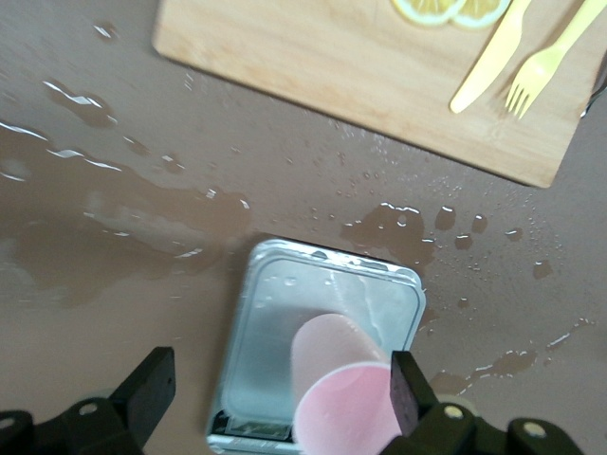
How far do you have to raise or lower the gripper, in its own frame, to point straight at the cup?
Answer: Down: 5 centimetres.
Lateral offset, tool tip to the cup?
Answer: Right: 3 centimetres.
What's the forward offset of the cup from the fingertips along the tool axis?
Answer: 4 centimetres.
